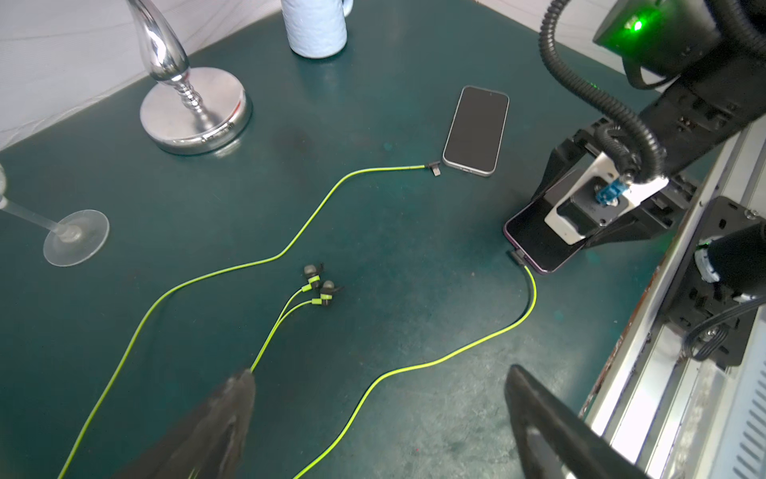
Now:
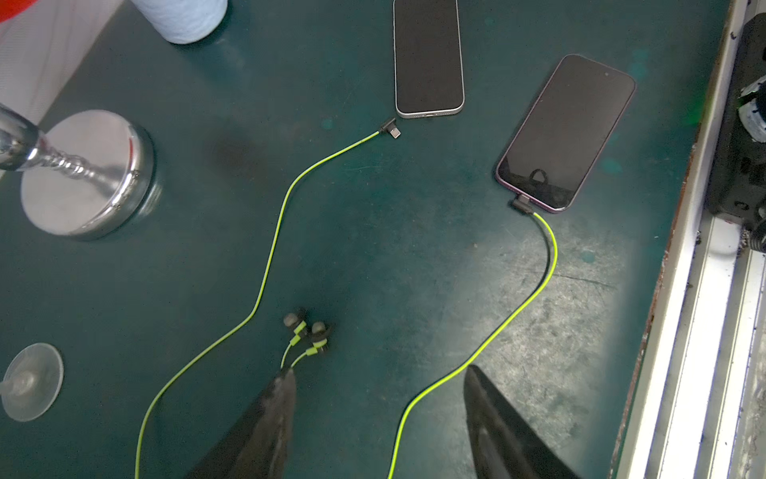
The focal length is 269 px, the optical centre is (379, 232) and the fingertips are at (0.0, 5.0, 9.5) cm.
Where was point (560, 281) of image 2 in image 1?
[532, 326]
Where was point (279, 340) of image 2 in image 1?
[291, 285]
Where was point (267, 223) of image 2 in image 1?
[315, 196]
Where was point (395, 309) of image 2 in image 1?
[394, 297]
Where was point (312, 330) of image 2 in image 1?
[323, 285]
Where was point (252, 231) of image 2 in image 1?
[302, 197]
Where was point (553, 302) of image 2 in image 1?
[522, 341]
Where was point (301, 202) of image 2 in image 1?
[348, 191]
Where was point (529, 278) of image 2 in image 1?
[507, 315]
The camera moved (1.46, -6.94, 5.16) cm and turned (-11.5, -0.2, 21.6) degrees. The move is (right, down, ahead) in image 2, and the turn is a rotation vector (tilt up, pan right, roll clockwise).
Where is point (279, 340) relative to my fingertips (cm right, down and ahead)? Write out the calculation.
Same point in image 1: (291, 285)
Lens distortion: small
Corrected for the turn = (291, 285) rotated by (11.5, 0.2, -21.6) degrees = (310, 259)
Shift in y = 259 - 340 = -81 px
Pixels from centre = 259 - 232 = 27 px
Depth = (focal length * move down - pixels from centre * move ahead) / shift = (269 * (-6.94) - 27 * 5.16) / (-81) = (-1866.86 - 139.32) / (-81) = -2006.18 / (-81) = 24.8 cm
Right of the camera ≈ -9.2 cm
Down from the camera ≈ 9.4 cm
Offset = (right, down, depth) - fingertips = (-9.2, 9.4, 24.8) - (0.0, 5.0, 9.5) = (-9.2, 4.4, 15.3) cm
Between the fingers? no
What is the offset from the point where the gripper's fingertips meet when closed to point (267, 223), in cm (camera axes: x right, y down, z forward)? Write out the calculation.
Same point in image 1: (315, 196)
Lens distortion: small
Corrected for the turn = (315, 196) rotated by (11.5, 0.2, -21.6) degrees = (294, 168)
Shift in y = 168 - 223 = -55 px
Pixels from centre = 168 - 232 = -64 px
Depth = (focal length * move down - pixels from centre * move ahead) / shift = (269 * (-6.94) - (-64) * 5.16) / (-55) = (-1866.86 - (-330.24)) / (-55) = -1536.62 / (-55) = 27.9 cm
Right of the camera = (x - centre x) * depth / focal length = (267 - 379) * 27.9 / 269 = -11.6 cm
Down from the camera = (y - centre y) * depth / focal length = (223 - 232) * 27.9 / 269 = -0.9 cm
Offset = (right, down, depth) - fingertips = (-11.6, -0.9, 27.9) - (0.0, 5.0, 9.5) = (-11.6, -5.9, 18.4) cm
Between the fingers? no
